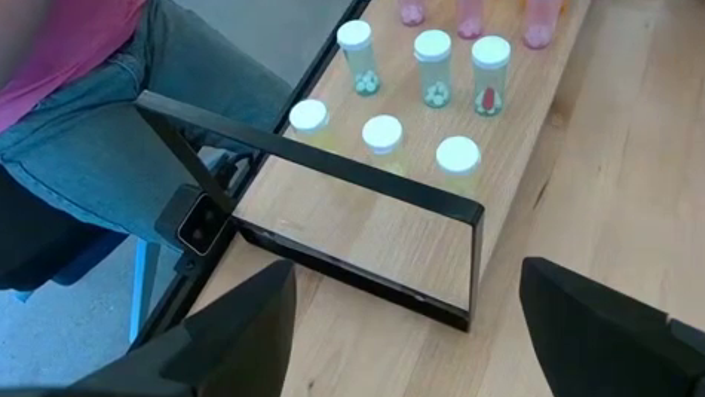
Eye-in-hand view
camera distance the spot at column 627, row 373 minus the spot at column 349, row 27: -11.9 in
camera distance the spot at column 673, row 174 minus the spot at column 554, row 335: 10.9 in
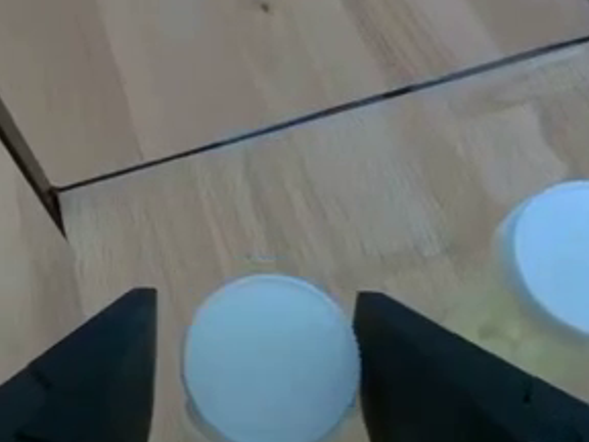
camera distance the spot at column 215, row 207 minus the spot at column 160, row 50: -3.2 in
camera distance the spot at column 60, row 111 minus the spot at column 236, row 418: 5.9 in
